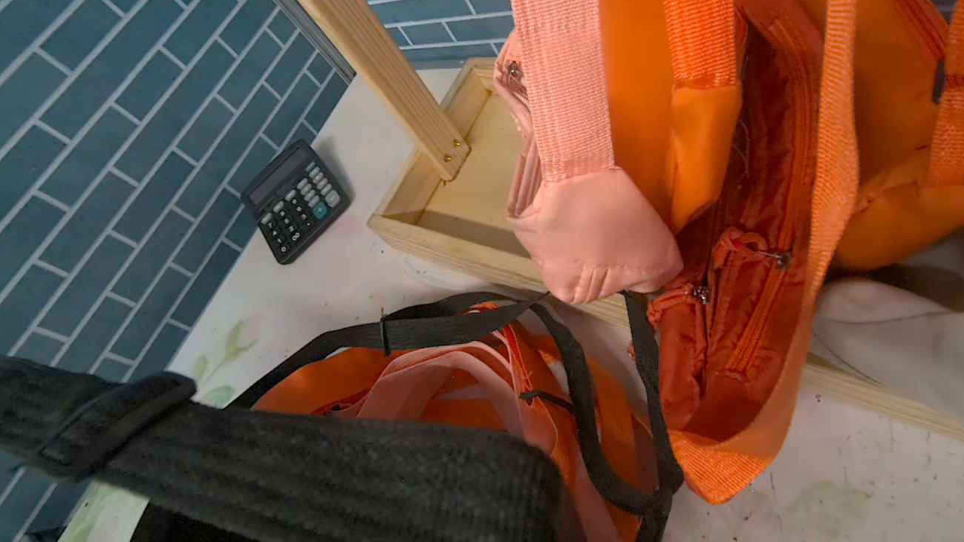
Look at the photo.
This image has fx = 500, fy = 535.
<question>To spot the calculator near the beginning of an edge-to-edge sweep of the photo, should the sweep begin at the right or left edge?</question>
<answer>left</answer>
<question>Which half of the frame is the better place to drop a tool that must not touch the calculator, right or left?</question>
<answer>right</answer>
